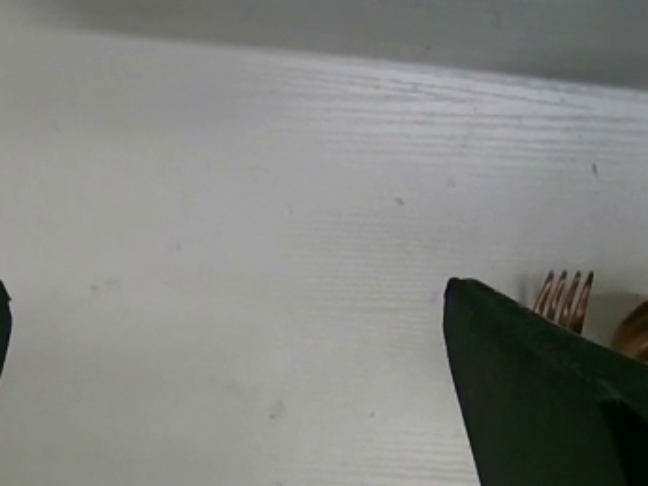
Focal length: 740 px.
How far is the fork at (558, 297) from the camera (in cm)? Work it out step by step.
Real size ~ 2.2 cm
Endpoints: (540, 293), (586, 303)
Size in pixels = sqrt((586 - 540)**2 + (303 - 293)**2) = 47 px
Depth = focal length * real size / size in pixels = 740 * 2.2 / 47 = 34.6 cm
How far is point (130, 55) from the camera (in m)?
0.32
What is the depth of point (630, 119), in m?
0.33
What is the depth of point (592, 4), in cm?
32.4
